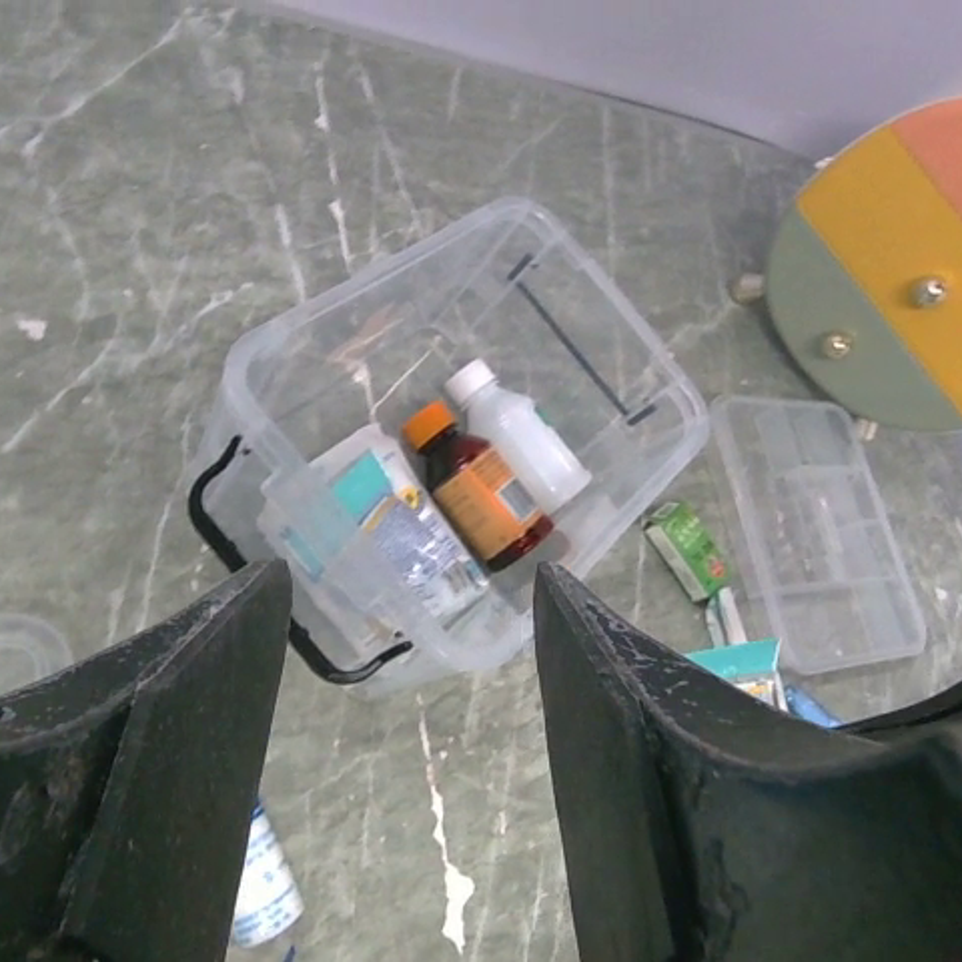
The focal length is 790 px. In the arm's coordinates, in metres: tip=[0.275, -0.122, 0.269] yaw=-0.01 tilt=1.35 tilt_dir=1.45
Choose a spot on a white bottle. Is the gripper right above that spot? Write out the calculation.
White bottle: pixel (504, 415)
Going straight down, the gripper lands at: (195, 747)
Offset right in the picture ≈ 0.140 m
Offset up in the picture ≈ 0.188 m
Picture right, in the arm's axes = (cos(yaw), sin(yaw)) = (cos(-0.01), sin(-0.01)) = (1.000, -0.010)
Picture up, in the arm's axes = (-sin(yaw), cos(yaw)) = (0.010, 1.000)
Move = offset right · picture right + offset up · picture up = 0.140 · (1.000, -0.010) + 0.188 · (0.010, 1.000) = (0.142, 0.187) m
Target = tip + move = (0.275, -0.122) + (0.142, 0.187) = (0.417, 0.065) m
Length of the move = √(0.142² + 0.187²) = 0.235 m
Lined up (within 0.02 m)? 0.235 ≥ 0.02, so no
